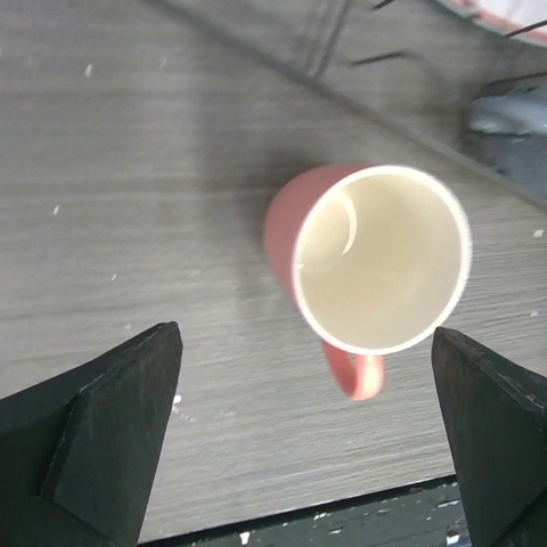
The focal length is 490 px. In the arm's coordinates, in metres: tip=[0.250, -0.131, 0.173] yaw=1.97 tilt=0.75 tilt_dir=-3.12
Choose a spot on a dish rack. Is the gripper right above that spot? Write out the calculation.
Dish rack: pixel (321, 40)
Going straight down, the gripper lands at: (222, 261)
Error right in the picture ≈ 0.058 m
Error up in the picture ≈ 0.125 m
Picture right, in the arm's axes = (cos(yaw), sin(yaw)) = (cos(1.97), sin(1.97)) = (-0.389, 0.921)
Picture up, in the arm's axes = (-sin(yaw), cos(yaw)) = (-0.921, -0.389)
Move = error right * picture right + error up * picture up = 0.058 * (-0.389, 0.921) + 0.125 * (-0.921, -0.389) = (-0.138, 0.005) m
New position = tip + move = (0.250, -0.131) + (-0.138, 0.005) = (0.112, -0.126) m
Distance to move = sqrt((-0.138)^2 + 0.005^2) = 0.138 m
Lined up (within 0.02 m)? 0.138 >= 0.02, so no
